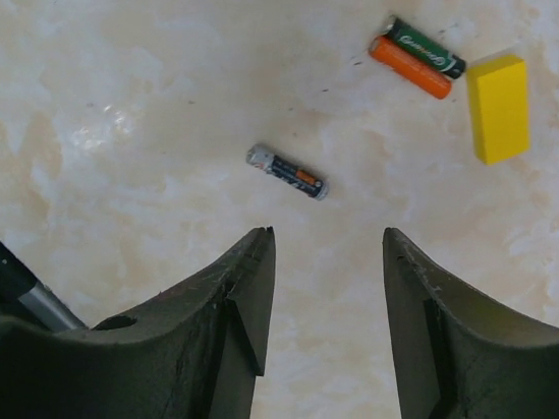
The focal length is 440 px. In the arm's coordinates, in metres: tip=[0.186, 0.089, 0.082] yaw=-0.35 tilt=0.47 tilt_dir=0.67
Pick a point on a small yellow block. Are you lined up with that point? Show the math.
Small yellow block: at (497, 77)
Spot straight below the gripper: (288, 154)
Offset right in the picture: about 0.097 m
Offset up in the picture: about 0.035 m
Picture right, in the arm's axes = (cos(yaw), sin(yaw)) = (cos(-0.35), sin(-0.35)) = (0.939, -0.343)
Picture up, in the arm's axes = (-sin(yaw), cos(yaw)) = (0.343, 0.939)
Move = offset right * picture right + offset up * picture up = 0.097 * (0.939, -0.343) + 0.035 * (0.343, 0.939) = (0.103, 0.000) m
Goal = tip + move = (0.186, 0.089) + (0.103, 0.000) = (0.289, 0.089) m
Length of the move = sqrt(0.103^2 + 0.000^2) = 0.103 m
Lined up (within 0.02 m)? 0.103 >= 0.02, so no
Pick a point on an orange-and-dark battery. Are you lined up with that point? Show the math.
Orange-and-dark battery: at (386, 52)
Spot straight below the gripper: (288, 154)
Offset right in the picture: about 0.042 m
Offset up in the picture: about 0.048 m
Picture right, in the arm's axes = (cos(yaw), sin(yaw)) = (cos(-0.35), sin(-0.35)) = (0.939, -0.343)
Picture up, in the arm's axes = (-sin(yaw), cos(yaw)) = (0.343, 0.939)
Move = offset right * picture right + offset up * picture up = 0.042 * (0.939, -0.343) + 0.048 * (0.343, 0.939) = (0.056, 0.031) m
Goal = tip + move = (0.186, 0.089) + (0.056, 0.031) = (0.242, 0.120) m
Length of the move = sqrt(0.056^2 + 0.031^2) = 0.064 m
Lined up (within 0.02 m)? 0.064 >= 0.02, so no
